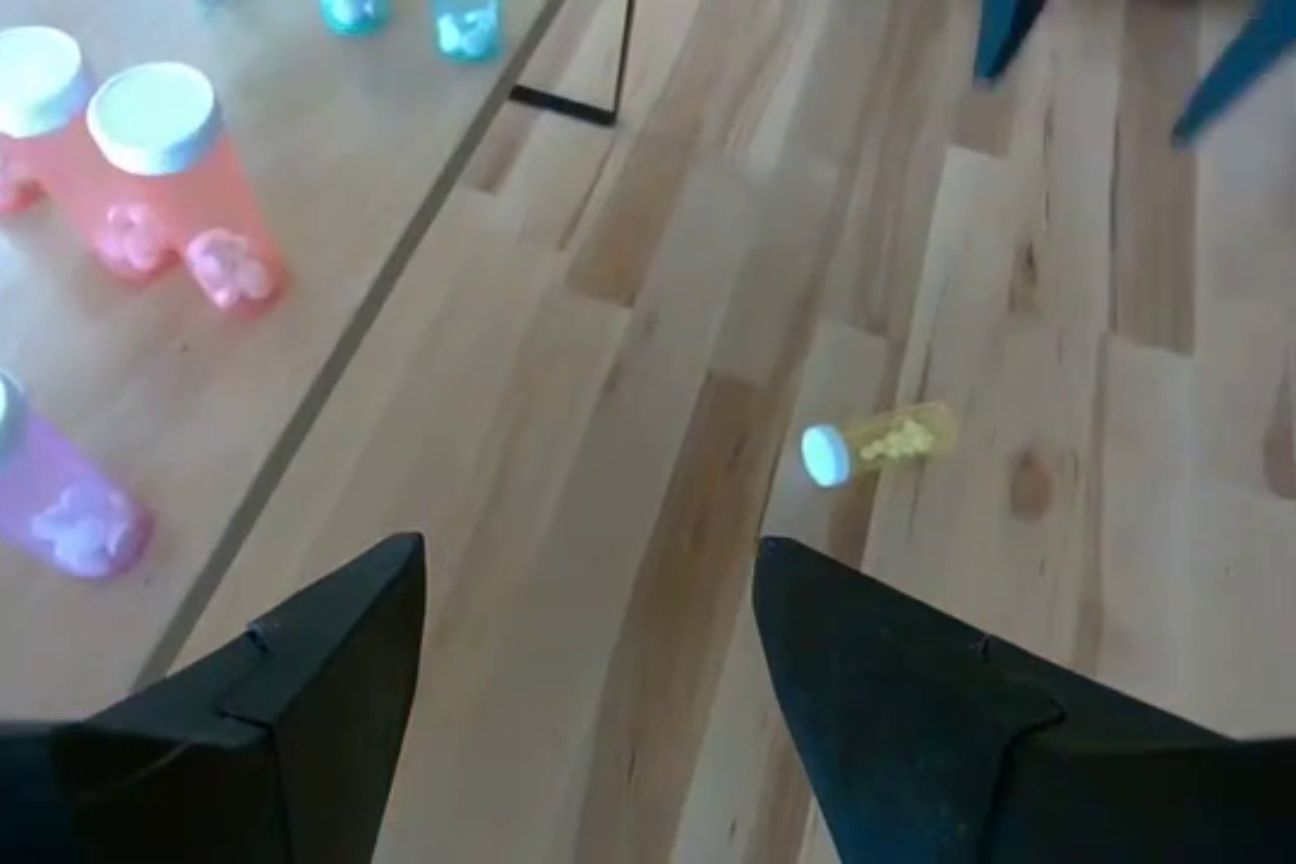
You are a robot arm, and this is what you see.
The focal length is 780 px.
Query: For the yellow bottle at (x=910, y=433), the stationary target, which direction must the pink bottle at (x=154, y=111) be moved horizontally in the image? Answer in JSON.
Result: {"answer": "right"}
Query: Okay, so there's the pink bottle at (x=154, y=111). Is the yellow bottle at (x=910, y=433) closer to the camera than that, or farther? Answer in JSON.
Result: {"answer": "farther"}
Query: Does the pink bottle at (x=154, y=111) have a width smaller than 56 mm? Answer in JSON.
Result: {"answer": true}
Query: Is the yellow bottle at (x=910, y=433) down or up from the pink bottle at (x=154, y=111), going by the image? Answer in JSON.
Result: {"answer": "down"}
